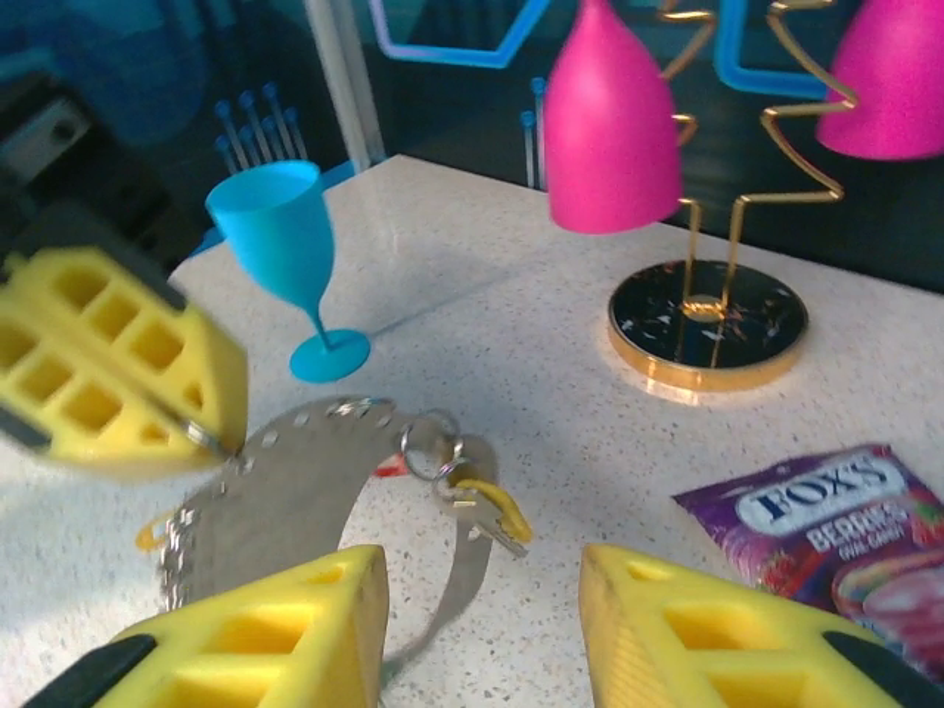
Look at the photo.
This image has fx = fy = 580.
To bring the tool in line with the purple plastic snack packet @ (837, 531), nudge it right.
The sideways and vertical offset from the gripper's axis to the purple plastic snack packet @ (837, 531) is 0.191 m right and 0.144 m down.
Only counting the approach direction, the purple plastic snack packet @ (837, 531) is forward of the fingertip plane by 0.165 m.
